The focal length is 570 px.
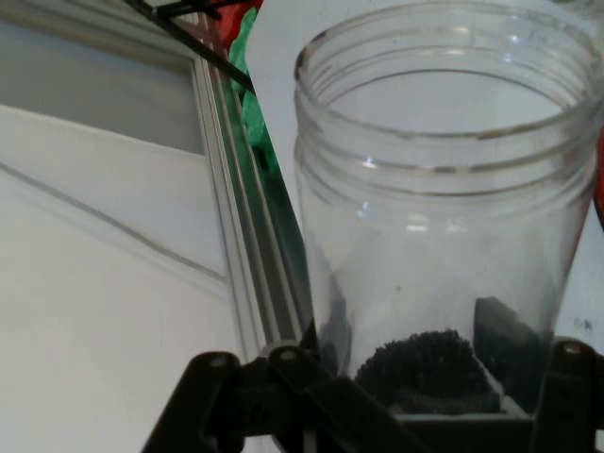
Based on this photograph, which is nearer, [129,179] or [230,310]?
[230,310]

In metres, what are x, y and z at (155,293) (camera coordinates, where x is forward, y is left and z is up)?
(0.695, 0.178, -0.080)

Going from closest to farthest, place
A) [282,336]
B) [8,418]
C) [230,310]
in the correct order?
[8,418] → [282,336] → [230,310]

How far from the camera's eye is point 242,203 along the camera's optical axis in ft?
2.51

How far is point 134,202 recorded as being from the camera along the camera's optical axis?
781 mm

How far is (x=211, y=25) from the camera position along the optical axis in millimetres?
1100

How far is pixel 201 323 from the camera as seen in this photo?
69.2cm

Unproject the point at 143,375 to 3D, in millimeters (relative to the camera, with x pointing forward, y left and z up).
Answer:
(613, 169, -158)

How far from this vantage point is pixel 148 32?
41.11 inches

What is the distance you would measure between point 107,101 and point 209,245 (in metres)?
0.32

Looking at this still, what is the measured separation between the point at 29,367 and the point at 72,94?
476mm

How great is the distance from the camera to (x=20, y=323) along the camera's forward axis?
594 millimetres

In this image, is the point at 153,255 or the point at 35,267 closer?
the point at 35,267

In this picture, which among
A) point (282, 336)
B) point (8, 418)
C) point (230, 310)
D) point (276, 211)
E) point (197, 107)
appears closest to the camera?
point (8, 418)

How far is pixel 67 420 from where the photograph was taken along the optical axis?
548 mm

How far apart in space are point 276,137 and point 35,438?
0.39 meters

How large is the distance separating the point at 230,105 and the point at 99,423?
552 mm

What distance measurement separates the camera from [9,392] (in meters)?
0.54

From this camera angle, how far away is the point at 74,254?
0.68m

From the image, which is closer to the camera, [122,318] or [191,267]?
[122,318]

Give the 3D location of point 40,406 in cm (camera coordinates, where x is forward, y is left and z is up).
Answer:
(54.6, 24.8, -17.0)

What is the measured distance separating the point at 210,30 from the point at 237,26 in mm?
91

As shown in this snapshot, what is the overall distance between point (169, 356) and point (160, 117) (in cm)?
45.6
